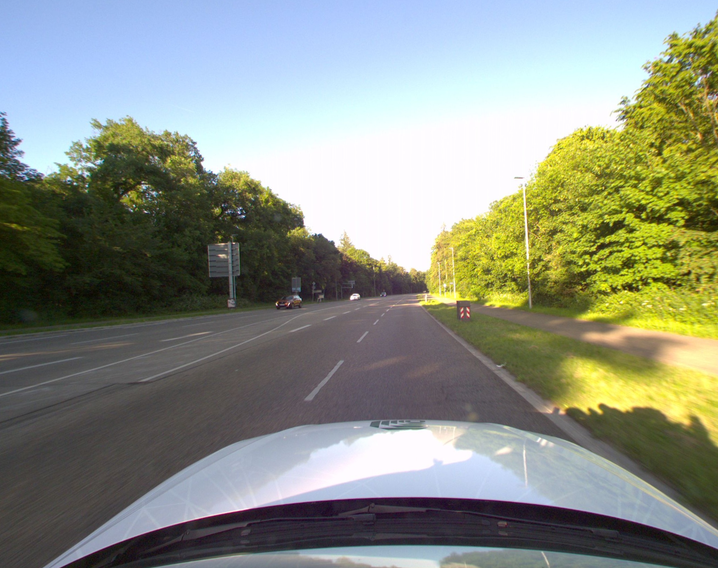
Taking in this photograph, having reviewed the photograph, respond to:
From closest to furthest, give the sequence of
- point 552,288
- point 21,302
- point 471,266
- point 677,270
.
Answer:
point 677,270
point 552,288
point 21,302
point 471,266

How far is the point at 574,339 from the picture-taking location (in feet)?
28.8

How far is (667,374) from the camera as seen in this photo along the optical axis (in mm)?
4845

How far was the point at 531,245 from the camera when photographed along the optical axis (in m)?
23.3

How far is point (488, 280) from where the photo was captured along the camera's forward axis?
33.5 metres

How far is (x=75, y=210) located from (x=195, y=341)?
25.9 metres

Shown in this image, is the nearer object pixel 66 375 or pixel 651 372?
pixel 651 372

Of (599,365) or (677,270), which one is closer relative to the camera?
(599,365)

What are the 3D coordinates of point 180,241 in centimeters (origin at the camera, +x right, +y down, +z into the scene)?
(-1738, -407, 3552)

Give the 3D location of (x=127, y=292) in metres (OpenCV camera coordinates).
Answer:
(-17.50, 0.66, 27.98)

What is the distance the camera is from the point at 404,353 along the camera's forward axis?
8.53m

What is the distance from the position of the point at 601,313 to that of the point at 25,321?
30872 millimetres

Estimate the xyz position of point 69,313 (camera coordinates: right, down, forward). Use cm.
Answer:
(-1898, 193, 2454)

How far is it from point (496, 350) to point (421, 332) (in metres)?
5.05

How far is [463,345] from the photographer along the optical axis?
9455 millimetres

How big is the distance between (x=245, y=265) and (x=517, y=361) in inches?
1624

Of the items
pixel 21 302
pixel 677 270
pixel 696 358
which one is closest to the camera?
pixel 696 358

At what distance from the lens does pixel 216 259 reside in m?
34.1

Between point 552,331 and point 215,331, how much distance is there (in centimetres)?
1410

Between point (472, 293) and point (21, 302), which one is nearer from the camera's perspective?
point (21, 302)

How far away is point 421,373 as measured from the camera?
6.27 m

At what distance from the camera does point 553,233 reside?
63.5 feet

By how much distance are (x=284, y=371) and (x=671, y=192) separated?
581 inches
